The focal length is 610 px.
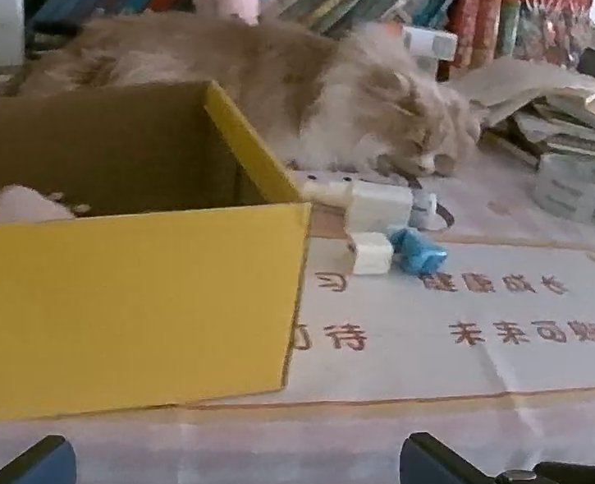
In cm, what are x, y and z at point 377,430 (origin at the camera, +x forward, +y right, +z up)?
(32.1, 4.5, -10.2)

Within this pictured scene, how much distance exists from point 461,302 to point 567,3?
0.671 m

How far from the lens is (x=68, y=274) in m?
0.253

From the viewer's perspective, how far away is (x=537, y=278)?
49.4cm

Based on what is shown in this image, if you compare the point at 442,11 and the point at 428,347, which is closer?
the point at 428,347

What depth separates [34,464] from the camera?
0.105 metres

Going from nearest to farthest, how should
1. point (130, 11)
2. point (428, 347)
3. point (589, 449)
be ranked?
1. point (589, 449)
2. point (428, 347)
3. point (130, 11)

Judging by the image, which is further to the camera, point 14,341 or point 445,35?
point 445,35

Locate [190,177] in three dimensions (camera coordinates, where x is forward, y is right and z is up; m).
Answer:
(0.470, -0.082, 0.050)

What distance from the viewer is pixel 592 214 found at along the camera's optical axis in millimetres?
619

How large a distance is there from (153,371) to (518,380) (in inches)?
9.06

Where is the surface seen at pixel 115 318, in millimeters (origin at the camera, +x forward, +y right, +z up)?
(273, -84, -35)

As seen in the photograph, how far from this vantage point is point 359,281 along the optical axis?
45.0 cm

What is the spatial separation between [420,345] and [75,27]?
2.251ft

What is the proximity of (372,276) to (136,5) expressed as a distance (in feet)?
1.883

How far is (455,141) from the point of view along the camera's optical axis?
63.5 centimetres

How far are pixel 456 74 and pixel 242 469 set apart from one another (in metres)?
0.749

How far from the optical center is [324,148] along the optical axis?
62.9 centimetres

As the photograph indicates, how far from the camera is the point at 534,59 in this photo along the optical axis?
0.855 m

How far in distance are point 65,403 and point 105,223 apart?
10.7cm

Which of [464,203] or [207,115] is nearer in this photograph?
[207,115]

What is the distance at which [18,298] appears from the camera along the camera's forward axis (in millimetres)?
249

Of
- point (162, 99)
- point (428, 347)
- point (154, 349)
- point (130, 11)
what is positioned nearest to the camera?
point (154, 349)
